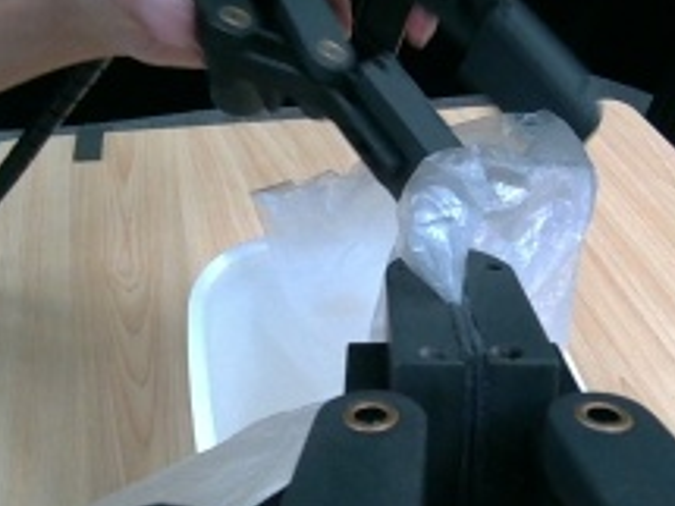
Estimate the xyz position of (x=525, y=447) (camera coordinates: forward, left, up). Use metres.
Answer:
(0.079, -0.022, -0.023)

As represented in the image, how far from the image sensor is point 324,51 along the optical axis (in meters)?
0.165

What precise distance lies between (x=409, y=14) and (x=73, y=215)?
36.7 centimetres

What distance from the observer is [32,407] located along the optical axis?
38.2cm

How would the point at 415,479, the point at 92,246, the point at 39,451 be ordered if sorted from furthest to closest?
the point at 92,246, the point at 39,451, the point at 415,479

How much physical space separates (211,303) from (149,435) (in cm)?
16.7

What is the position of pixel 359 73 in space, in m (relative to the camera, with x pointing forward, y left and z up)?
(0.168, -0.006, 0.044)

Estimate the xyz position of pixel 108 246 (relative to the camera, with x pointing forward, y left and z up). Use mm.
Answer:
(478, 156, 4)

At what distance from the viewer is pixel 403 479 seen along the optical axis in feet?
0.198

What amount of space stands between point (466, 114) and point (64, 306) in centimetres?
40.5

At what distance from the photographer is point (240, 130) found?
593mm

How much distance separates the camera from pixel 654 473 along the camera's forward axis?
0.195 ft

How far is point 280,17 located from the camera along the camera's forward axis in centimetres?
16.8

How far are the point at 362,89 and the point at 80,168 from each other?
0.424 m

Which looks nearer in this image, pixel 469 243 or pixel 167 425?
pixel 469 243

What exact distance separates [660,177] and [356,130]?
0.515 metres

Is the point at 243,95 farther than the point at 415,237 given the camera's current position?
Yes

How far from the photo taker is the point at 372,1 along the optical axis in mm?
203

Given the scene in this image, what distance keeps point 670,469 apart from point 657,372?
1.363 ft

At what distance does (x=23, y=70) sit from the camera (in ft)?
0.902

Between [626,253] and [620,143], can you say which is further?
[620,143]

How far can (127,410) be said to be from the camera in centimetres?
38.4

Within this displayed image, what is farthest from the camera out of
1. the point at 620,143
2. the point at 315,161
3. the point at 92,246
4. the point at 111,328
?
the point at 620,143
